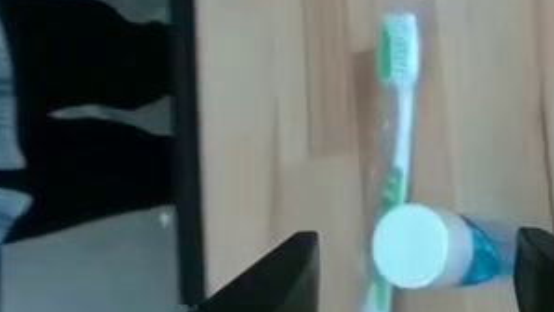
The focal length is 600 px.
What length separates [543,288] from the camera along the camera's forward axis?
0.093 meters

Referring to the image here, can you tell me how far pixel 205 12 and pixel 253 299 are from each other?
0.281 m

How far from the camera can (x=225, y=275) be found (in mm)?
316

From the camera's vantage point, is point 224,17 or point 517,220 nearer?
point 517,220

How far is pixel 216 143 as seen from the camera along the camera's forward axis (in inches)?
12.86

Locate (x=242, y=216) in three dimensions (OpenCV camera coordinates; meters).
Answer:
(-0.016, 0.030, 0.312)

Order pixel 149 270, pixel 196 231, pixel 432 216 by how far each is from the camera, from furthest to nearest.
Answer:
1. pixel 149 270
2. pixel 196 231
3. pixel 432 216

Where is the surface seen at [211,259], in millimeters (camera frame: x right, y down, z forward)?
(-33, 53, 323)

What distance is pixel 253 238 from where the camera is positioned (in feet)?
1.005

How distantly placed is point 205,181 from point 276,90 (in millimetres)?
64

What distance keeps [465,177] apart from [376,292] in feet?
0.203

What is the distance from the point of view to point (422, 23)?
0.845 ft

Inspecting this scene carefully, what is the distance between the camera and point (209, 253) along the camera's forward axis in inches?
12.76

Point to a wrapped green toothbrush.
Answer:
(387, 292)

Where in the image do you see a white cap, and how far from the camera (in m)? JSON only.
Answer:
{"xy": [413, 247], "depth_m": 0.158}

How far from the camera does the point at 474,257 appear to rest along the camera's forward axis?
0.167 metres

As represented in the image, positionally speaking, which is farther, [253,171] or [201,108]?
[201,108]

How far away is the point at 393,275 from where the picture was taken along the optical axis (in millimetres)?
160
